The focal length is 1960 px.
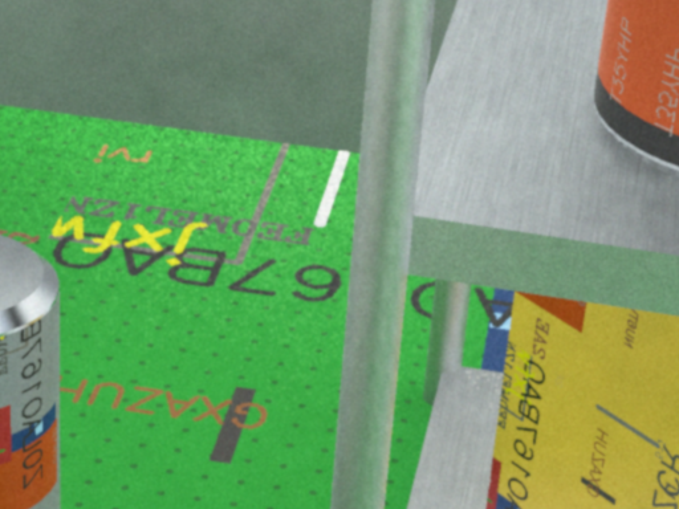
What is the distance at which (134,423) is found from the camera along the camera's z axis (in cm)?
69.9

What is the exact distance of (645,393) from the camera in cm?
55.7

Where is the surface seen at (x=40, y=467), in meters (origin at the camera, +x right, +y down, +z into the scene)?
(-0.082, 0.058, 0.540)

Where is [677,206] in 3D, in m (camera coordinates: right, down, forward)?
(0.076, -0.011, 0.442)

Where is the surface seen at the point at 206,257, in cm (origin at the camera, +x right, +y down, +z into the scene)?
(-5.4, 0.1, 80.1)

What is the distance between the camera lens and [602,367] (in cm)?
56.8

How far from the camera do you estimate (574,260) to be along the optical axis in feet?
1.405

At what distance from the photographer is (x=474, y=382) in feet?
2.325

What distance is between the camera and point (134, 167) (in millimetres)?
863

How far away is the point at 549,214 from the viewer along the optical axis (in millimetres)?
435

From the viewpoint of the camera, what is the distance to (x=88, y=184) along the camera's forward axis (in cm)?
84.7

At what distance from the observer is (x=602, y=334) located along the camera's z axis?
0.564m
